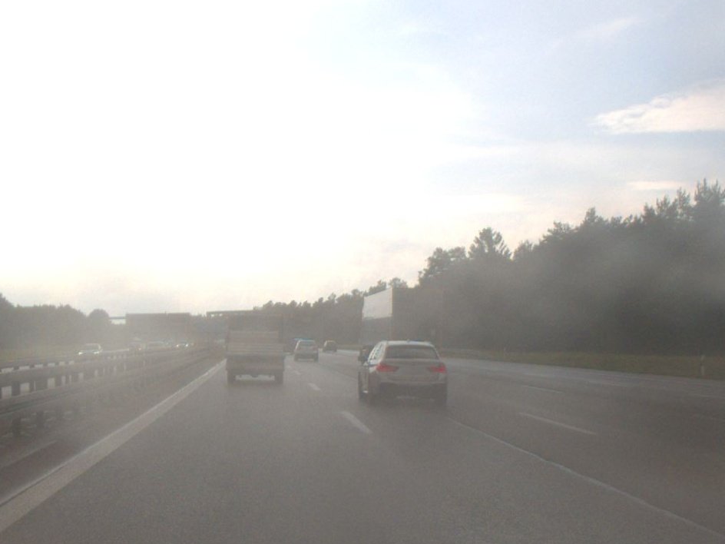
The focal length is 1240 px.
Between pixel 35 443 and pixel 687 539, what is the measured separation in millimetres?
11089

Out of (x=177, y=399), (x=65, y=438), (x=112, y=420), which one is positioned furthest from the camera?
(x=177, y=399)

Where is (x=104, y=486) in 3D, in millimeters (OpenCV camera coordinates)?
(-2752, 2180, 13022)

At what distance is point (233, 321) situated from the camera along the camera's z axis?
43522 millimetres

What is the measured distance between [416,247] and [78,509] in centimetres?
5032

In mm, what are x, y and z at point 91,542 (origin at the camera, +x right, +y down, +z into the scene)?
(-2034, 1930, 9151)

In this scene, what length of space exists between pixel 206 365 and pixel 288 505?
97.6 feet

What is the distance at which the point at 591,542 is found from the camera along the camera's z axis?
31.2 ft

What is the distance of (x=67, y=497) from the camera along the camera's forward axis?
38.6ft

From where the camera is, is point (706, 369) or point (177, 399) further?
point (706, 369)

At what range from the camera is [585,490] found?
12.9m

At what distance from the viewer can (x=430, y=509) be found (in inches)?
441

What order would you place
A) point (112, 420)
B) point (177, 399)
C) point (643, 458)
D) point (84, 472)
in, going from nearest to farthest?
point (84, 472) → point (643, 458) → point (112, 420) → point (177, 399)

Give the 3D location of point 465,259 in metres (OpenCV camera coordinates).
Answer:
(4.99, -0.58, 61.23)

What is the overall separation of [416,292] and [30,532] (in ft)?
170

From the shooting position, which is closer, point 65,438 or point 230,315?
point 65,438

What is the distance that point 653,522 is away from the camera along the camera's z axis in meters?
10.7

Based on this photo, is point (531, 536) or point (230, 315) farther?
point (230, 315)

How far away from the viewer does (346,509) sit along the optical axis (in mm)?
11066

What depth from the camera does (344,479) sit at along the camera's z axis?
1333 cm

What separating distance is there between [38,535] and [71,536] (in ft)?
0.88

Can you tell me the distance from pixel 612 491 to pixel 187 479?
14.8 feet

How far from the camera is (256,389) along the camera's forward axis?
134 feet
